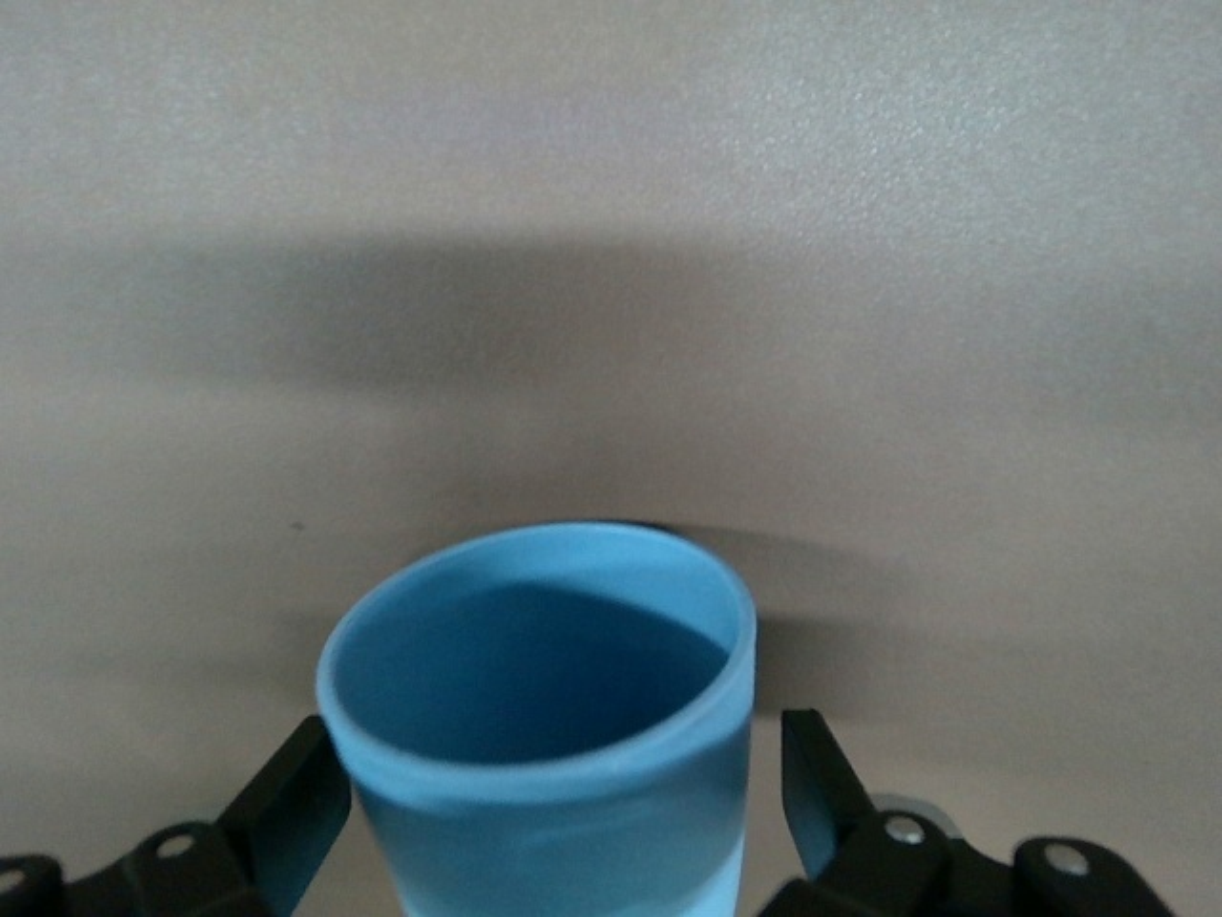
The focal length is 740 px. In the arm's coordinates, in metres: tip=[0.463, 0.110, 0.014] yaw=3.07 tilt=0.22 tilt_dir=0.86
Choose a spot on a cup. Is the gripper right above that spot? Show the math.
Cup: pixel (547, 736)
Where the gripper would land: (577, 696)
Offset right in the image: about -0.006 m
Offset up in the image: about -0.010 m
Image right, in the arm's axes = (cos(yaw), sin(yaw)) = (cos(3.07), sin(3.07)) = (-0.997, 0.072)
Image up, in the arm's axes = (-sin(yaw), cos(yaw)) = (-0.072, -0.997)
Move = offset right * image right + offset up * image up = -0.006 * (-0.997, 0.072) + (-0.010) * (-0.072, -0.997) = (0.007, 0.010) m
Goal = tip + move = (0.463, 0.110) + (0.007, 0.010) = (0.470, 0.120) m
Distance to move = sqrt(0.007^2 + 0.010^2) = 0.012 m
Lined up (within 0.02 m)? 0.012 < 0.02, so yes
